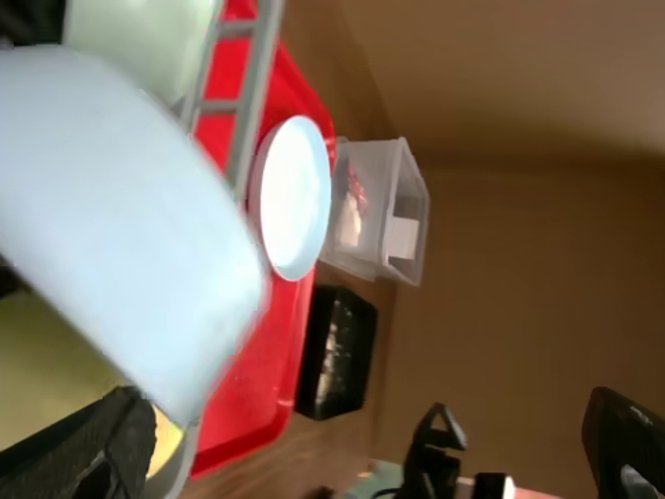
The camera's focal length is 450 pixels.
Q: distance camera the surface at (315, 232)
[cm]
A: 58.2 centimetres
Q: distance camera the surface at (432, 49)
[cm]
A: 69.1 centimetres
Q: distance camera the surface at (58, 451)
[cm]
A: 7.1 centimetres
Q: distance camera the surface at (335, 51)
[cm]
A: 62.6 centimetres
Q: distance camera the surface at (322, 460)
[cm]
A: 74.2 centimetres
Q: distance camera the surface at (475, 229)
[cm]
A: 111.5 centimetres
